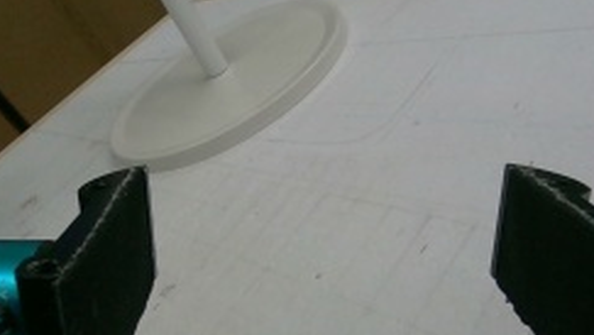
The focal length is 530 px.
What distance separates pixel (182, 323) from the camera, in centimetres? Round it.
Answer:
24
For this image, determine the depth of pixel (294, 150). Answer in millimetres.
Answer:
304
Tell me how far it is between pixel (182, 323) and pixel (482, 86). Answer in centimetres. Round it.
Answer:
19
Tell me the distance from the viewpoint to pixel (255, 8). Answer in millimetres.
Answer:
554
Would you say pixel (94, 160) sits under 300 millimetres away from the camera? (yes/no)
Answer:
No
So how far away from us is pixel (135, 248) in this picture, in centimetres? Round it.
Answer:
10
